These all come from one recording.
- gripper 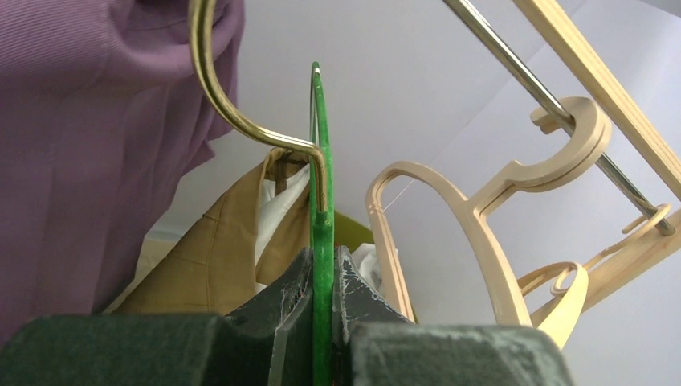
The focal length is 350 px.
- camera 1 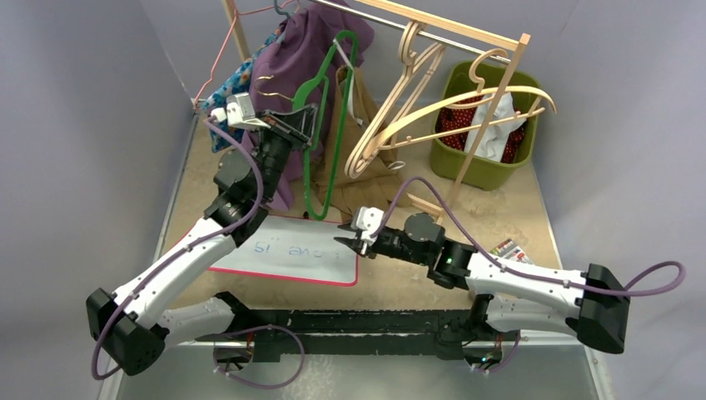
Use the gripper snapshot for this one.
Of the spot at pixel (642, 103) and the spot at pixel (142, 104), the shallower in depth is the spot at pixel (142, 104).
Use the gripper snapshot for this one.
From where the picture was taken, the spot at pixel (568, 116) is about 9.8 in away.
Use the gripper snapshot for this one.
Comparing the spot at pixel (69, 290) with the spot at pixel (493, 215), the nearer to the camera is the spot at pixel (69, 290).
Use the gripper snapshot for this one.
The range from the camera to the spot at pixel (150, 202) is 12.1 in.
